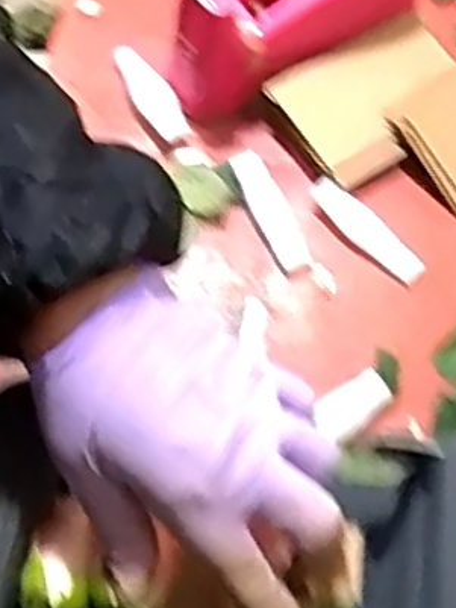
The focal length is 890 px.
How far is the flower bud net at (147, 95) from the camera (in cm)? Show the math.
Edges: (117, 46), (181, 141)
Actual size ~ 8.5 cm
Size in the image = sqrt((181 - 117)**2 + (141 - 46)**2) = 115 px
Distance from the camera = focal length * actual size / size in the image = 890 * 8.5 / 115 = 65.8 cm
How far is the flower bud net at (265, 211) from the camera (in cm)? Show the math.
Edges: (237, 152), (303, 269)
Actual size ~ 9.5 cm
Size in the image = sqrt((303 - 237)**2 + (269 - 152)**2) = 134 px
Distance from the camera = focal length * actual size / size in the image = 890 * 9.5 / 134 = 63.1 cm
